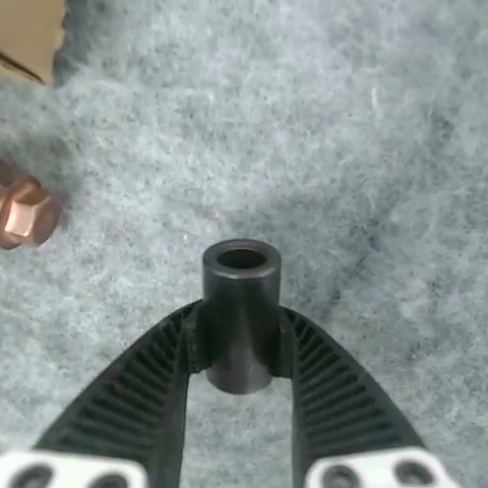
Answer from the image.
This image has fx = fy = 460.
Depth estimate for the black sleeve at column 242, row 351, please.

11.5cm

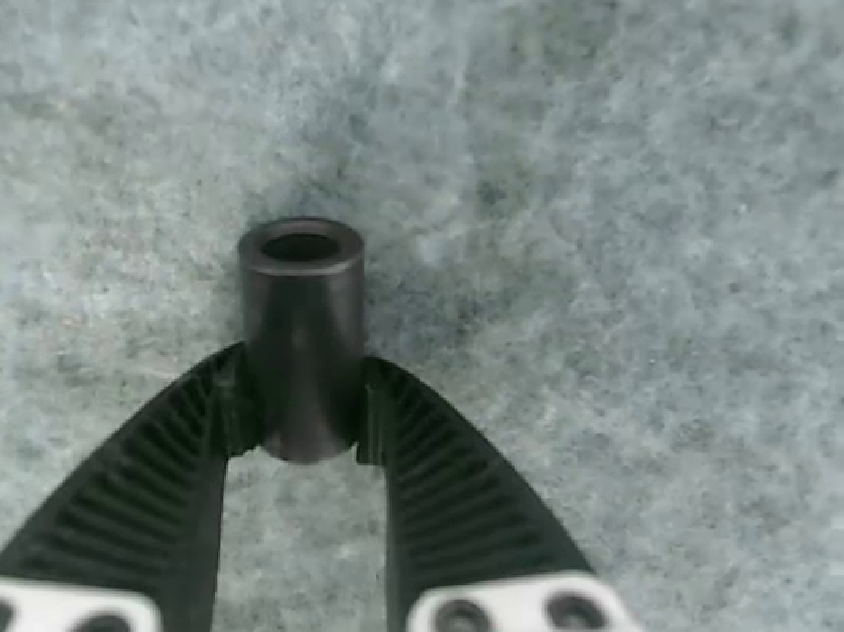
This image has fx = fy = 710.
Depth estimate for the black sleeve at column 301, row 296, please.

10.2cm

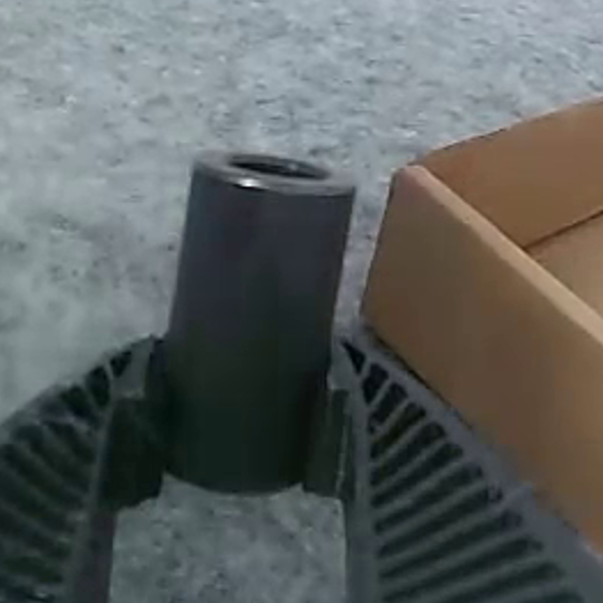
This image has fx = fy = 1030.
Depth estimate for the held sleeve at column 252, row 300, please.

11.7cm

